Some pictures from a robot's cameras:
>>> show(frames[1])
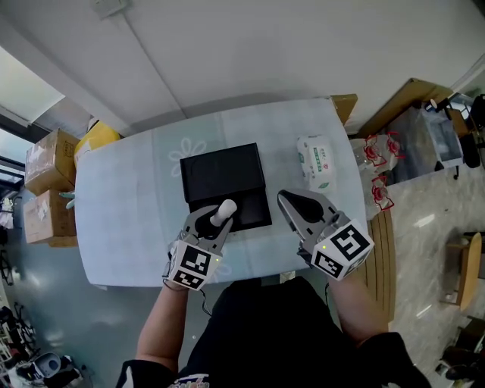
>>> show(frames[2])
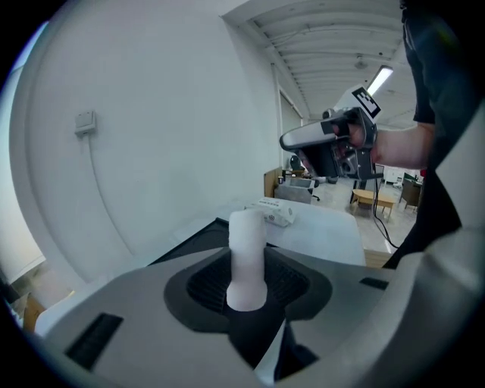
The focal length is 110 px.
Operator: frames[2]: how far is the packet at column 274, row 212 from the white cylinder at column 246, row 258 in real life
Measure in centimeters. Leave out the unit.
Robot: 31.1
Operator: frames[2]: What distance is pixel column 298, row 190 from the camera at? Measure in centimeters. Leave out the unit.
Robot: 139.2
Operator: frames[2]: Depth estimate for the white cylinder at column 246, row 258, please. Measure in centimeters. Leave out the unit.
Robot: 9.5
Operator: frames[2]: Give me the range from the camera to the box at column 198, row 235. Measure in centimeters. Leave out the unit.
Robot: 27.5
